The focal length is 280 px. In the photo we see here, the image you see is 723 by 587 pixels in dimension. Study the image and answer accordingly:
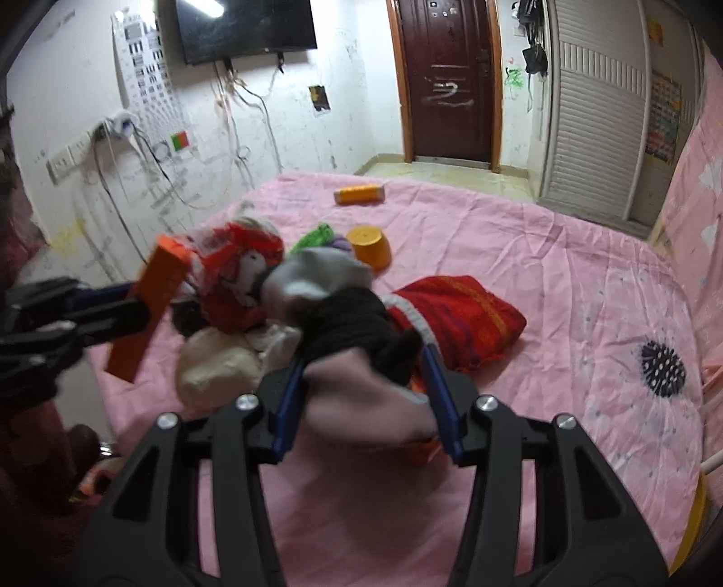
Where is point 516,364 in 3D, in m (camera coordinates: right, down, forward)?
(0.088, 0.047, 0.142)

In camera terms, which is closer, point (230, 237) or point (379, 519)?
point (379, 519)

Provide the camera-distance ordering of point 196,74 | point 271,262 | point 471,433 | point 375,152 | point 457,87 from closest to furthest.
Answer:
point 471,433 → point 271,262 → point 196,74 → point 457,87 → point 375,152

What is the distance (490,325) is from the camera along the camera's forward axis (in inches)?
5.74

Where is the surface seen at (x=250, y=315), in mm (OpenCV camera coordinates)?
(-66, 18, 149)

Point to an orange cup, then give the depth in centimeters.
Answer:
(371, 246), 21.0 centimeters

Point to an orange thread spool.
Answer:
[359,195]

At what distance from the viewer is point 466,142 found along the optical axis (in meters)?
2.179

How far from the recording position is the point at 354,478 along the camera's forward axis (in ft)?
0.353

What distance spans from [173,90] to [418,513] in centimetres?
129.4

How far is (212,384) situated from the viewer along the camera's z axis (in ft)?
0.384

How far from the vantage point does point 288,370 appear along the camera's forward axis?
0.315 ft

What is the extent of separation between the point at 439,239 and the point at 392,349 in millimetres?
165

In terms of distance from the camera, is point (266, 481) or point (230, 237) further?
point (230, 237)

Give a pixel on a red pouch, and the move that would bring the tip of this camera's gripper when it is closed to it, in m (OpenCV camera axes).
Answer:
(457, 321), offset (0.049, -0.017, 0.017)

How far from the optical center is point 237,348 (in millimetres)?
138

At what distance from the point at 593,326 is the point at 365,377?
0.170m

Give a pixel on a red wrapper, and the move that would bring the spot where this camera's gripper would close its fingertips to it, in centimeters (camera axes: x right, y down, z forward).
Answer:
(231,280), offset (-7.5, -3.9, 1.2)

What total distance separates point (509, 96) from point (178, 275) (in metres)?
2.507

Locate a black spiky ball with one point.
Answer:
(662, 368)

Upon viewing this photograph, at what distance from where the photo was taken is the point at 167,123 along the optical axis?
720mm

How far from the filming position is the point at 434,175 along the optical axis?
2.181 meters
